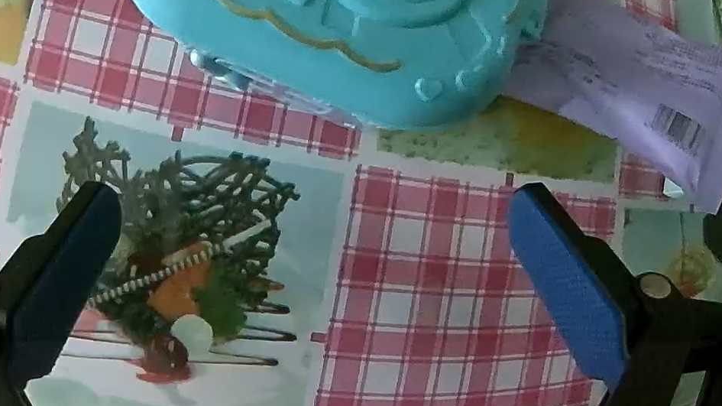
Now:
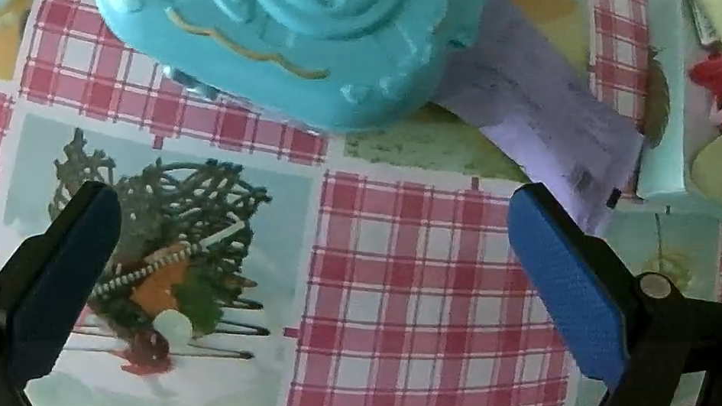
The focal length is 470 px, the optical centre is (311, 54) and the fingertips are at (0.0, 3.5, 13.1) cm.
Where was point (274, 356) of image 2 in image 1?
[300, 362]
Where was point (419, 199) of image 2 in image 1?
[453, 195]
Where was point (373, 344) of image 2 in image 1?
[403, 347]
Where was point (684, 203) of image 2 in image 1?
[709, 202]
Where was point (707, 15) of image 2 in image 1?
out of view
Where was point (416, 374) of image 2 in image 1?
[446, 377]
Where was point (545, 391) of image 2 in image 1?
[570, 393]
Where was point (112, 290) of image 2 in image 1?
[126, 294]
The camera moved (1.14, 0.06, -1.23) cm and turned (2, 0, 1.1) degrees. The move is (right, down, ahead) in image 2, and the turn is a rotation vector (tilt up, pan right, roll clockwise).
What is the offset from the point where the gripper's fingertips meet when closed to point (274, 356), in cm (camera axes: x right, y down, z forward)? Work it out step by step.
In image 1: (300, 362)
Lens distortion: too large to triangulate
Depth by eye ~ 14.3 cm
Right of the camera ~ -1.3 cm
Down from the camera ~ 10.8 cm
From the fingertips = (right, down, depth) - fingertips = (-1.3, 10.8, 14.3) - (0.0, 3.5, 13.1) = (-1.3, 7.3, 1.2) cm
Would the fingertips close on that exact spot? no
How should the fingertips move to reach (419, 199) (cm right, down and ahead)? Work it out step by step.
In image 1: (453, 195)
Lens distortion: too large to triangulate
Depth by eye ~ 17.1 cm
Right of the camera ~ 4.1 cm
Down from the camera ~ 5.5 cm
From the fingertips = (right, down, depth) - fingertips = (4.1, 5.5, 17.1) - (0.0, 3.5, 13.1) = (4.1, 2.0, 4.0) cm
Would the fingertips close on that exact spot? no
